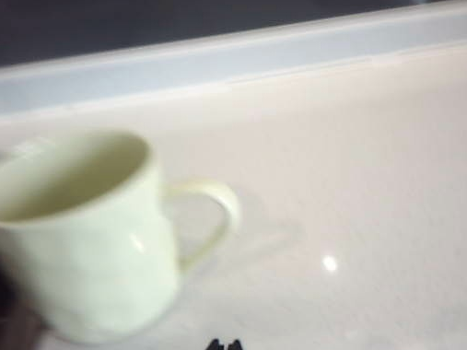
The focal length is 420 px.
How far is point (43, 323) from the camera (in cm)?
23.4
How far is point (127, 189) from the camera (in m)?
0.192
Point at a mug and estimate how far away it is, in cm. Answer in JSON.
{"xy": [72, 233], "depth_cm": 18.7}
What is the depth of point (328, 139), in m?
0.391
